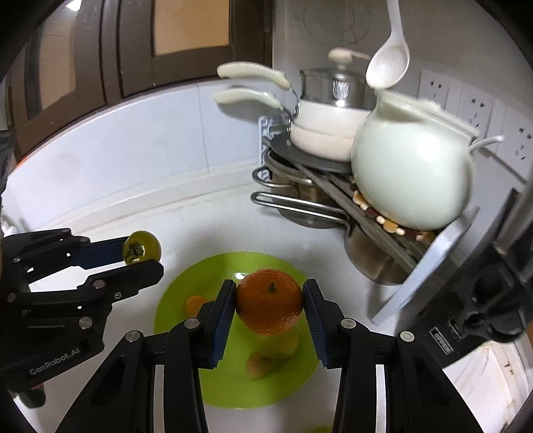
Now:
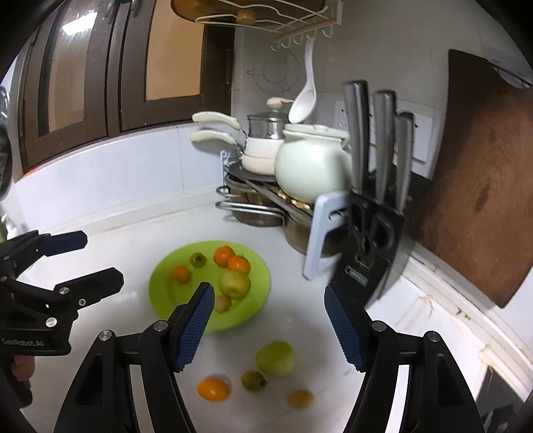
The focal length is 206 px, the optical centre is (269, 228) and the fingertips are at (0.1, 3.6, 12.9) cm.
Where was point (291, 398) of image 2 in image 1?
out of view
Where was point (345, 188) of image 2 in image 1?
[461, 214]
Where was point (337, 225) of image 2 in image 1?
[436, 268]
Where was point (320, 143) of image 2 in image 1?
[440, 134]
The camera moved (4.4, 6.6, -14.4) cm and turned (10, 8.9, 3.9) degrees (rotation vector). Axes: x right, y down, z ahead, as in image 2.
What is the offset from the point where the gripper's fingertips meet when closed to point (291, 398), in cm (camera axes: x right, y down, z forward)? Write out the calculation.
Same point in image 1: out of view, so can't triangulate
Estimated depth ≈ 18.2 cm
Right of the camera ≈ 2.6 cm
Down from the camera ≈ 20.1 cm
From the fingertips = (right, down, depth) - fingertips = (2.6, 20.1, 18.2) - (0.1, 3.6, 12.9) = (2.5, 16.5, 5.3) cm
Between the fingers? no
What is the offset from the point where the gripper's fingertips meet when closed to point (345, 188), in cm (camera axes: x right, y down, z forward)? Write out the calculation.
Same point in image 1: (461, 214)
Lens distortion: too large to triangulate
Estimated depth ≈ 31.3 cm
Right of the camera ≈ 12.3 cm
Down from the camera ≈ -6.6 cm
From the fingertips = (right, down, depth) - fingertips = (12.3, -6.6, 31.3) - (0.1, 3.6, 12.9) = (12.2, -10.2, 18.4) cm
Between the fingers? no
